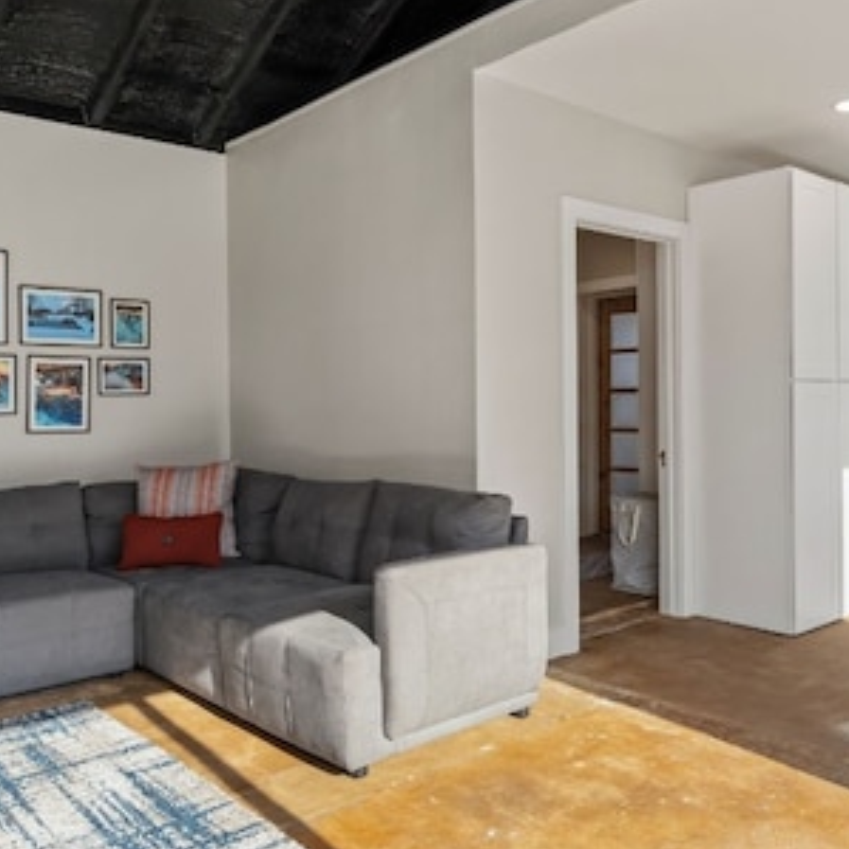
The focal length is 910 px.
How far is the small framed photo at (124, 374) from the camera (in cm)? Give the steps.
Edge pixels: (97, 377), (151, 377)
Physical span: about 31.4 cm
Span in pixels = 151 - 97 = 54 px
Depth = focal length * physical span / span in pixels = 910 * 31.4 / 54 = 529.1 cm
